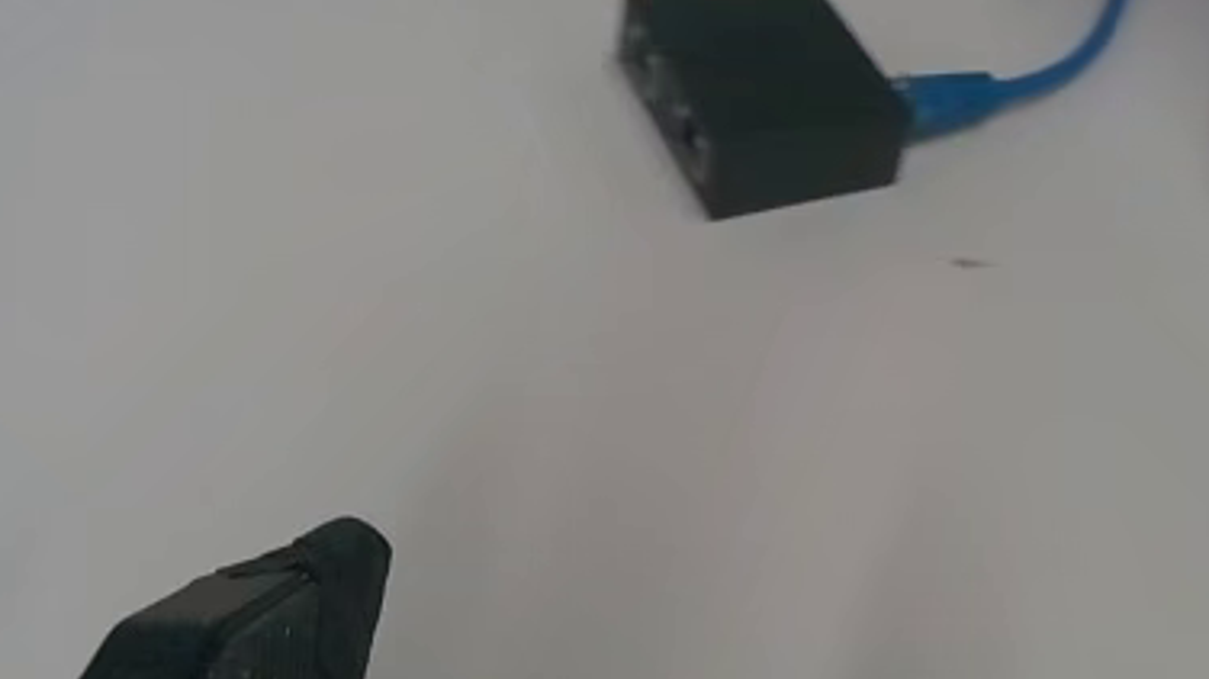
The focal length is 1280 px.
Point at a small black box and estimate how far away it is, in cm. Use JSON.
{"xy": [779, 117], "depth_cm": 24.7}
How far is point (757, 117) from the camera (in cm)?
24.7
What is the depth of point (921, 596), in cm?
20.6
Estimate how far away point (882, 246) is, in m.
0.255
